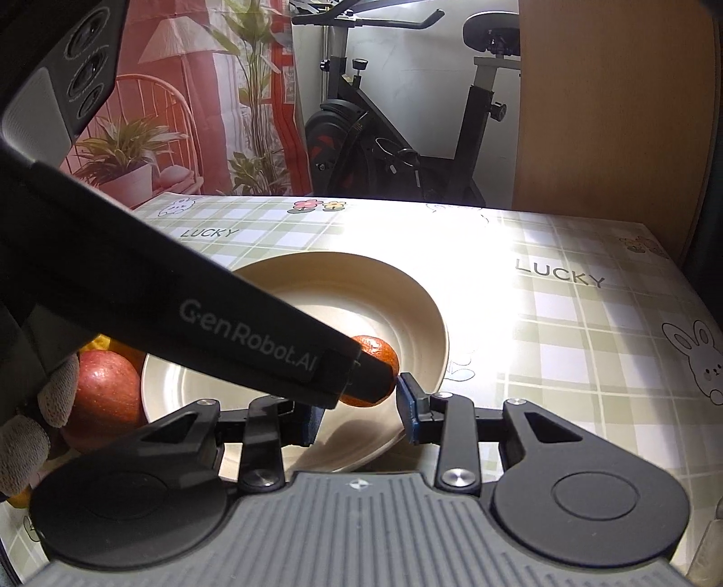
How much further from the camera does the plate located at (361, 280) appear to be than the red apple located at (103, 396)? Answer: about 117 millimetres
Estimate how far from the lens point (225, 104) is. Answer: about 792 millimetres
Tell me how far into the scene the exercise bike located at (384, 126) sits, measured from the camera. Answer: about 1003 millimetres
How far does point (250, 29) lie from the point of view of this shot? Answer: about 745 millimetres
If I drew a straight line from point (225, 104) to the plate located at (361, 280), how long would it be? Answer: about 843 millimetres
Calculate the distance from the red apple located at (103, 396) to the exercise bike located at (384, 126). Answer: about 1082 millimetres
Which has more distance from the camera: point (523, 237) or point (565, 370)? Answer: point (523, 237)
